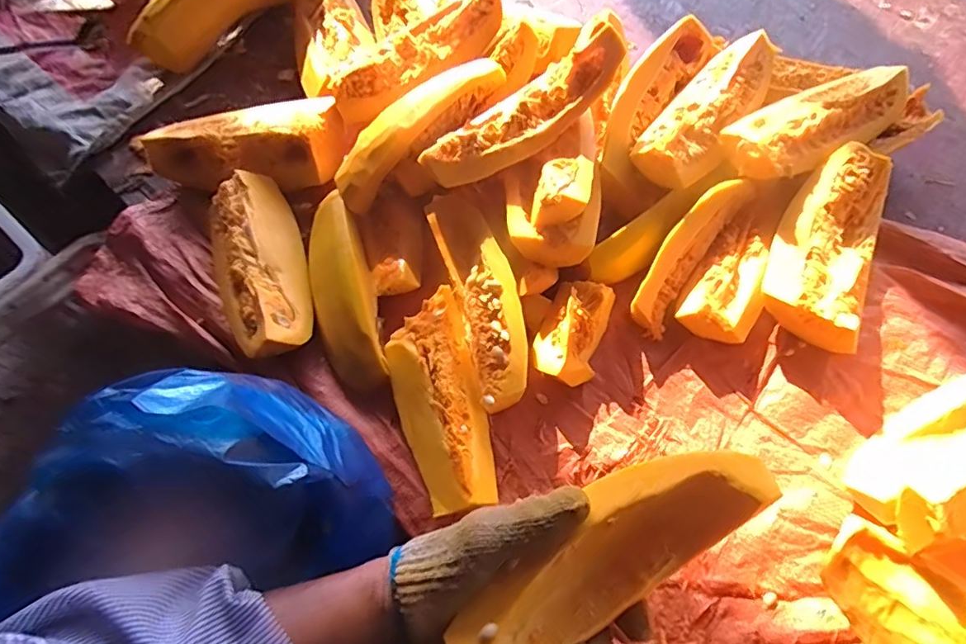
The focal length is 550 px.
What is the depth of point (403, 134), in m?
0.485
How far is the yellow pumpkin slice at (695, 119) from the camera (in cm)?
49.2
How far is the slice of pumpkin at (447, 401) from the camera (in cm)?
44.3
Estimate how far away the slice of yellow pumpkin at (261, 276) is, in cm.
50.5
